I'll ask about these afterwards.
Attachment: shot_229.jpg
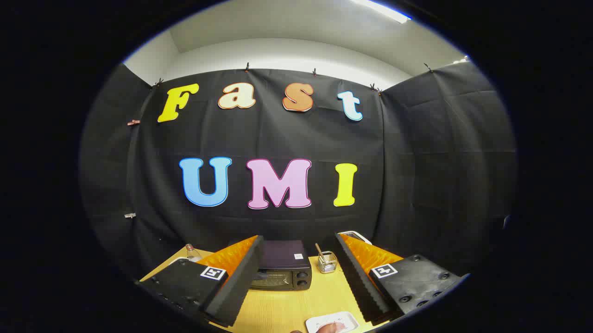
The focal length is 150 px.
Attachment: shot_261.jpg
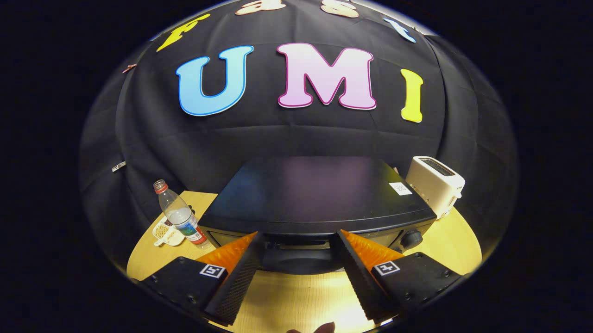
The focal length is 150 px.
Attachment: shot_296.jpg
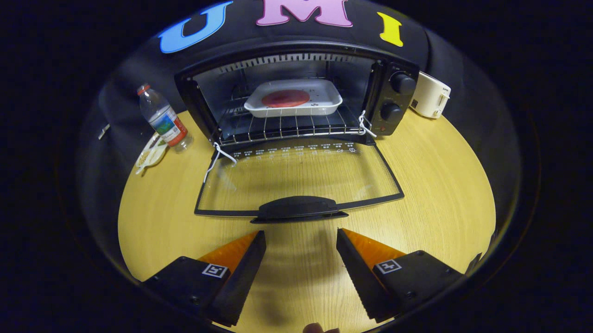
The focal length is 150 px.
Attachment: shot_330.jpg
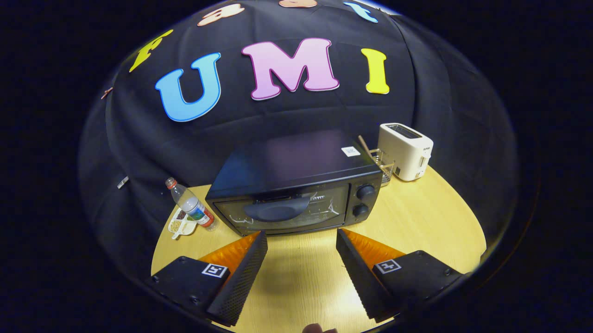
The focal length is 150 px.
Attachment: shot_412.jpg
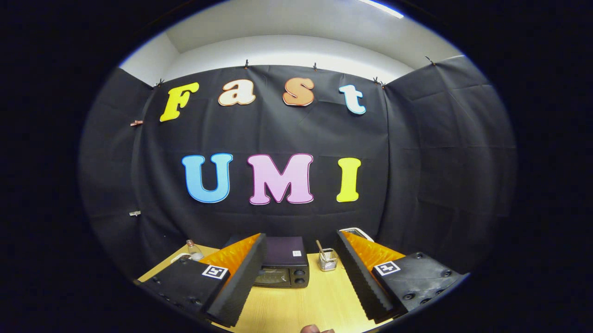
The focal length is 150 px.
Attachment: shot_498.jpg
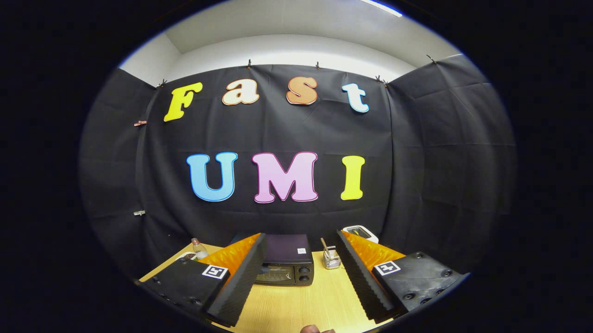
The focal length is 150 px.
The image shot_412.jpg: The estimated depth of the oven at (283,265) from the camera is 38.3 centimetres.
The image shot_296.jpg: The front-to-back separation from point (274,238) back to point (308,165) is 6.6 centimetres.
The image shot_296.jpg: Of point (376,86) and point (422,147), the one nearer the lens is point (376,86).
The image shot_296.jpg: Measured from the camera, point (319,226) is 16.2 centimetres away.
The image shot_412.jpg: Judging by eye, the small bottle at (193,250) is 40.8 centimetres from the camera.
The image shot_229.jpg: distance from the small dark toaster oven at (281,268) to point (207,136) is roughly 83.2 centimetres
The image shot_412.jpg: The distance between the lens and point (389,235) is 94.0 centimetres.
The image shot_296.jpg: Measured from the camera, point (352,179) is 20.1 centimetres away.
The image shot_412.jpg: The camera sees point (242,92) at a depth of 81.1 centimetres.
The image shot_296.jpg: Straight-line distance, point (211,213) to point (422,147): 43.2 centimetres.
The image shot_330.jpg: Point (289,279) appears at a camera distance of 21.3 centimetres.
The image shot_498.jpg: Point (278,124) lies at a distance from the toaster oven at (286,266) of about 81.6 centimetres.
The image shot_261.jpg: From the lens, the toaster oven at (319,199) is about 19.6 centimetres away.
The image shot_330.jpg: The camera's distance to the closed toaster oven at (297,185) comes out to 22.8 centimetres.
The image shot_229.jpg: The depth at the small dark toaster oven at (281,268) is 42.0 centimetres.
